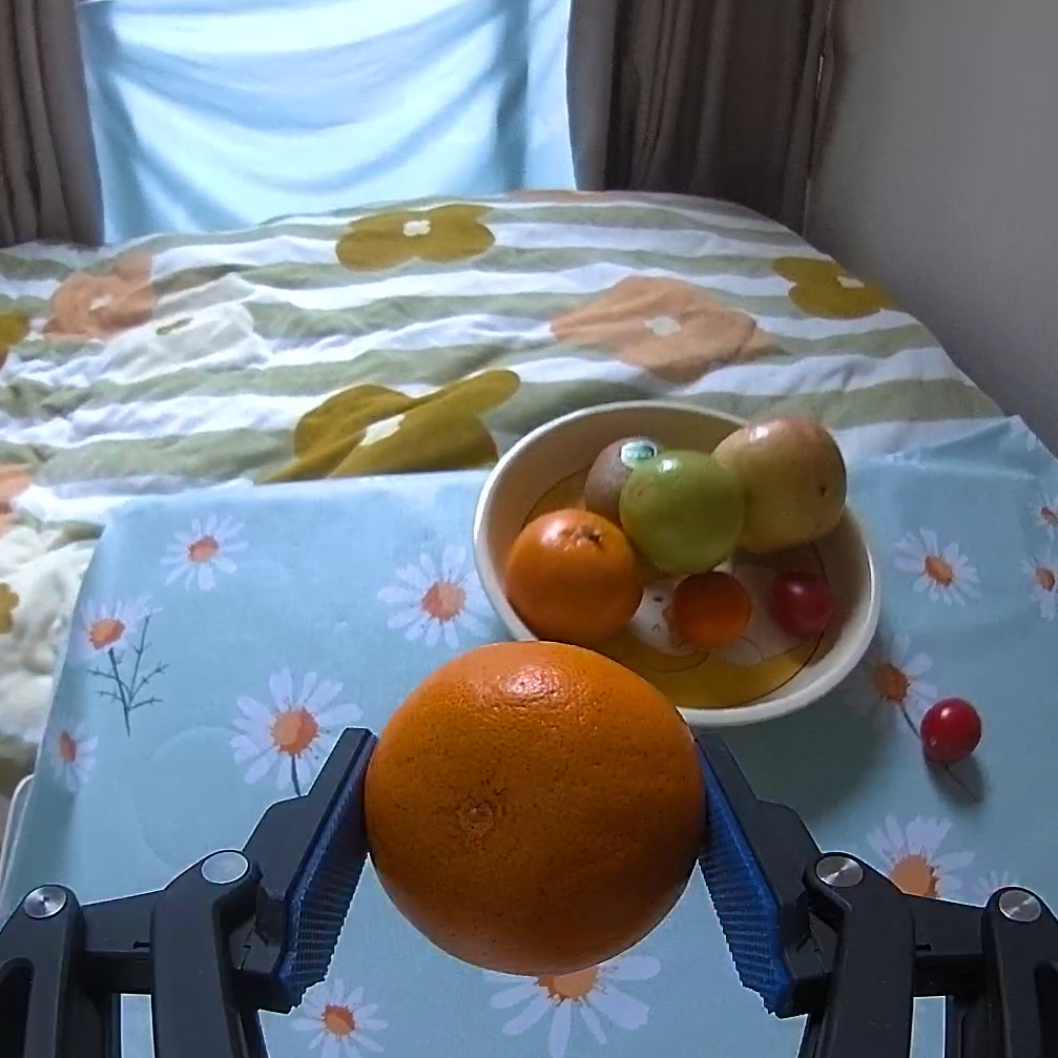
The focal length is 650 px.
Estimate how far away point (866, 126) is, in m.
0.95
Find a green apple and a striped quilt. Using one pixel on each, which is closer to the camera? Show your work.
Green apple: pixel (682, 502), depth ≈ 26.0 cm
Striped quilt: pixel (303, 374), depth ≈ 74.0 cm
Compare the depths: 26.0 < 74.0
Closer to the camera: green apple
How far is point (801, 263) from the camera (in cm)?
98.3
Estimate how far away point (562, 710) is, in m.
0.09
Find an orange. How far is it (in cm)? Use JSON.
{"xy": [536, 782], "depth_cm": 8.6}
